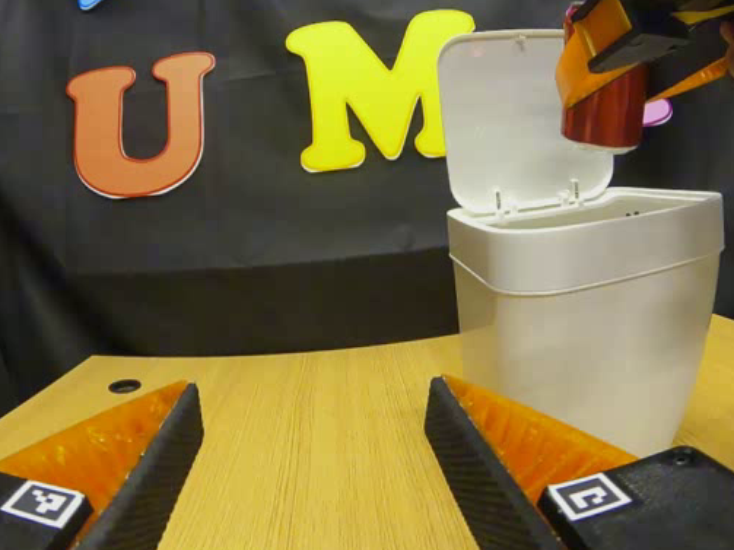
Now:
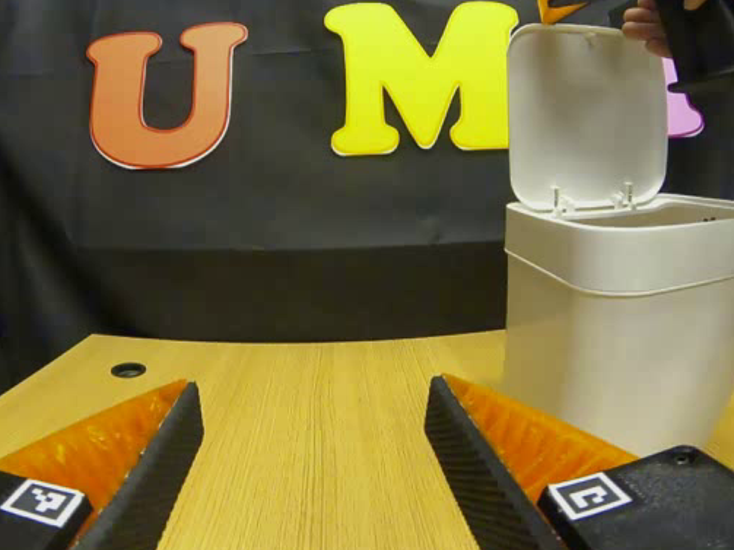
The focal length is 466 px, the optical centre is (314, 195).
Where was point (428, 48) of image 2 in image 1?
[387, 62]
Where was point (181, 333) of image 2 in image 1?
[174, 350]
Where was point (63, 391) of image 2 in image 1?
[64, 406]
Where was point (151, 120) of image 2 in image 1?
[130, 150]
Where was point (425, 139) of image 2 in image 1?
[390, 150]
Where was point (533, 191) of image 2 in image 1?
[475, 196]
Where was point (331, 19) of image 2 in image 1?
[293, 41]
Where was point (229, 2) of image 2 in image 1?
[195, 31]
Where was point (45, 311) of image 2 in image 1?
[48, 337]
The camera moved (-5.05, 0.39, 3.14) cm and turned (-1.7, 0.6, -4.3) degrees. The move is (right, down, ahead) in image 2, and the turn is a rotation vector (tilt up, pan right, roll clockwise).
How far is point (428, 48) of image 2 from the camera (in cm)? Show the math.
Match in image 1: (387, 62)
Lens distortion: too large to triangulate
Estimated depth ~ 72.6 cm
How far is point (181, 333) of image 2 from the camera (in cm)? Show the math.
Match in image 1: (174, 350)
Lens distortion: too large to triangulate
Estimated depth ~ 71.8 cm
